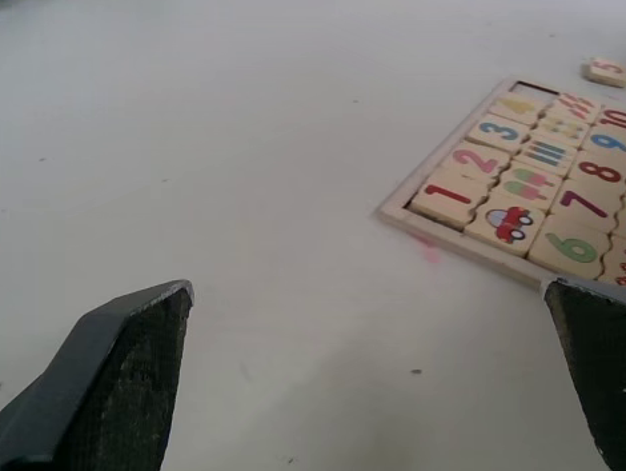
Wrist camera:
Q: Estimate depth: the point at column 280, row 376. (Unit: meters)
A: Approx. 0.167 m.
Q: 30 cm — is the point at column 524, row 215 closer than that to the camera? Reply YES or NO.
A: YES.
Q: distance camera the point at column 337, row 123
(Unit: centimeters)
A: Approx. 29.3 cm.
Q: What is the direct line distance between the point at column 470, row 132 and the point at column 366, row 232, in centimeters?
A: Approx. 11.0 cm.
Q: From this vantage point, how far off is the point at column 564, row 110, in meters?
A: Approx. 0.323 m.
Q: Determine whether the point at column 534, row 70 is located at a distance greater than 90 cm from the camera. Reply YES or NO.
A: NO.
